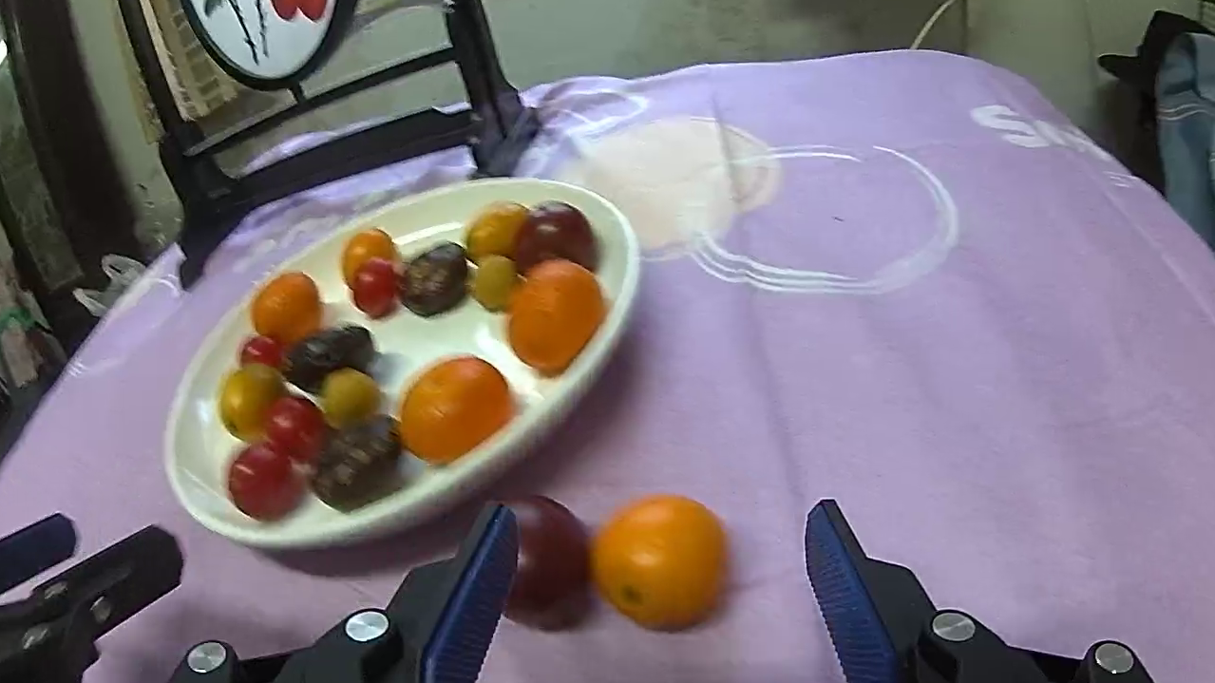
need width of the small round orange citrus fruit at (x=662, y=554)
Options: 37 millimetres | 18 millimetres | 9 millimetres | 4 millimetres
37 millimetres
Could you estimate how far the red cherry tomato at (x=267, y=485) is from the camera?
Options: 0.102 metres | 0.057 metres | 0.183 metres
0.183 metres
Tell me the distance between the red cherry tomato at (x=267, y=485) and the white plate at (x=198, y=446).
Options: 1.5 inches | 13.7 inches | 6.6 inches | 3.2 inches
3.2 inches
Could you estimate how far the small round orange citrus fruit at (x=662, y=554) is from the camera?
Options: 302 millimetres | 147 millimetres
147 millimetres
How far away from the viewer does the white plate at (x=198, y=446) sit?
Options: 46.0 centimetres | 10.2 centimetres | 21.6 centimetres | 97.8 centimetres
21.6 centimetres
